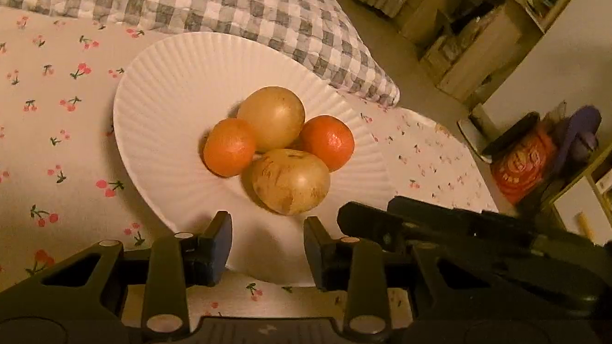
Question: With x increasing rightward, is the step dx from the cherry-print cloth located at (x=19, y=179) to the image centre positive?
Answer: yes

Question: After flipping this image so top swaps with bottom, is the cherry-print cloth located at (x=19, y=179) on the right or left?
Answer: left

